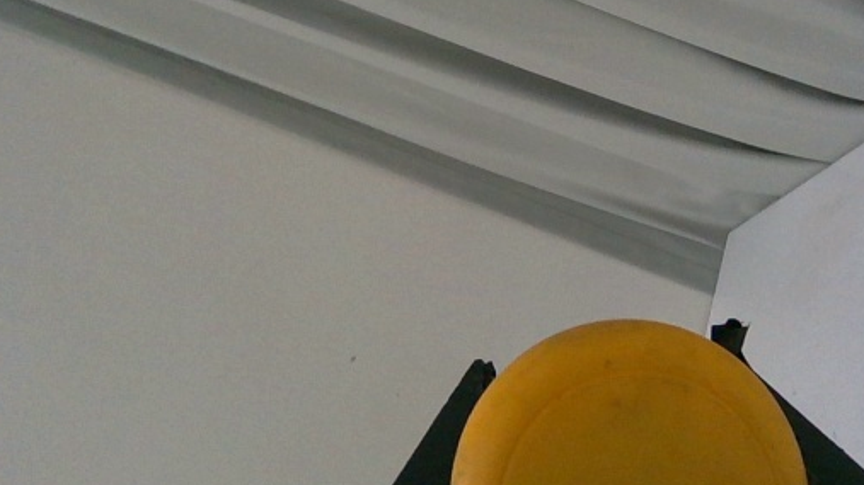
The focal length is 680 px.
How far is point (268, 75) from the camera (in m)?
0.862
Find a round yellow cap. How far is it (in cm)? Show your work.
Location: (631, 473)
Edge pixels: (452, 468), (803, 468)
Span in pixels = 803 − 452 = 351 px
Real span ≈ 3.7 cm
Distance = focal length × real span ÷ span in pixels = 680 × 3.7 ÷ 351 = 7.2 cm
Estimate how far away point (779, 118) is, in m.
0.664
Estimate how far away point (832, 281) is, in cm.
64.5
